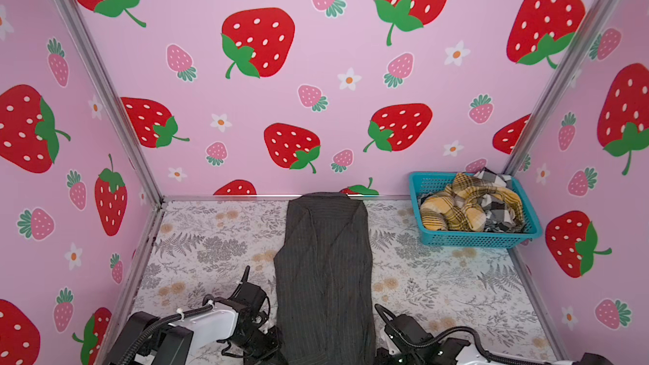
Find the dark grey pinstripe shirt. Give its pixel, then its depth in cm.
(321, 262), 105.5 cm
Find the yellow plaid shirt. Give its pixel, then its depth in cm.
(485, 199), 107.5 cm
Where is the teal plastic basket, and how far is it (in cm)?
(531, 230), 104.2 cm
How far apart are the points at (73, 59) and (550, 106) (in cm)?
123.0
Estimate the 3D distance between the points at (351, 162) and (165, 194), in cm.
66.5
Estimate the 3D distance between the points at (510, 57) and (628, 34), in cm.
22.6
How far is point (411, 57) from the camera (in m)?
0.91
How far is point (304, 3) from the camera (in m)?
0.82
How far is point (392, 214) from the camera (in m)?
1.20
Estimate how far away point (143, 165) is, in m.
1.13
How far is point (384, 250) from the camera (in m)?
1.10
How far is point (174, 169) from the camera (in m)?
1.18
